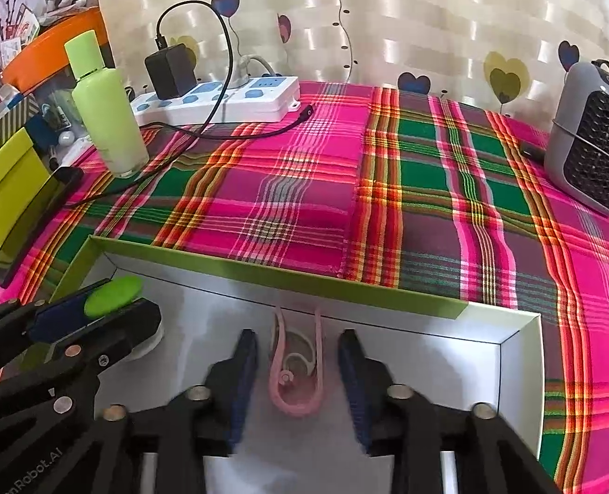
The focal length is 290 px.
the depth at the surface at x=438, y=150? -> 8.7 in
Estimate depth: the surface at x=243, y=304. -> 5.6 in
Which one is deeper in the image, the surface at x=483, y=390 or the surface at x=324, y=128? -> the surface at x=324, y=128
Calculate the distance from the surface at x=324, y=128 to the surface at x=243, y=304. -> 7.2 in
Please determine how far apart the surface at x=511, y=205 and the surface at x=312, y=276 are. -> 6.9 in
